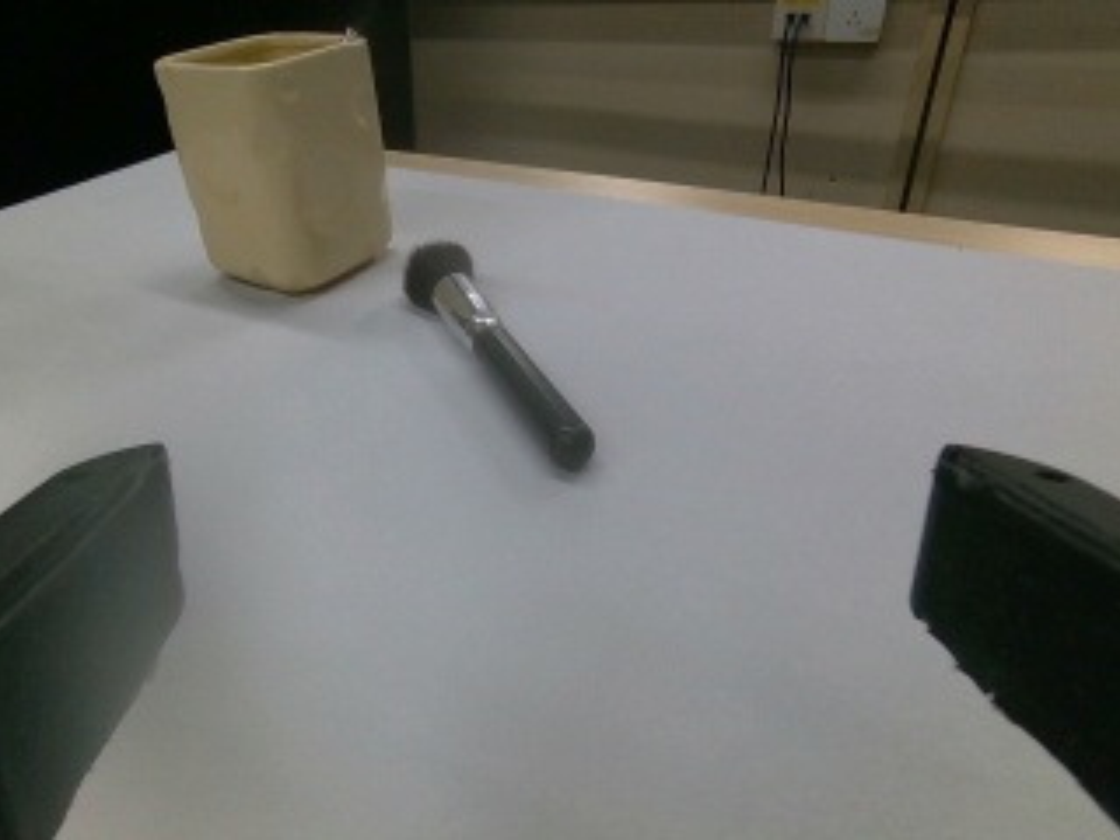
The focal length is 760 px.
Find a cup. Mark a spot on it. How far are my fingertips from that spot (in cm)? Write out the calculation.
Where the fingertips would meet: at (535, 463), depth ~ 11.2 cm
Cup: at (267, 96), depth ~ 32.7 cm
Ahead = object depth - fingertip depth = 32.7 - 11.2 = 21.5 cm
Right of the fingertips ~ -9.8 cm
Down from the fingertips ~ -14.6 cm
Straight-line distance = sqrt(ahead**2 + right**2 + down**2) = sqrt(21.5**2 + (-9.8)**2 + (-14.6)**2) = 27.8 cm
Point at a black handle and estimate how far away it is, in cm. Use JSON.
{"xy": [565, 432], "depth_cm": 24.9}
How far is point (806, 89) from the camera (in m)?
1.336
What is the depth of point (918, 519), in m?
0.222
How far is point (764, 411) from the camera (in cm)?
27.3
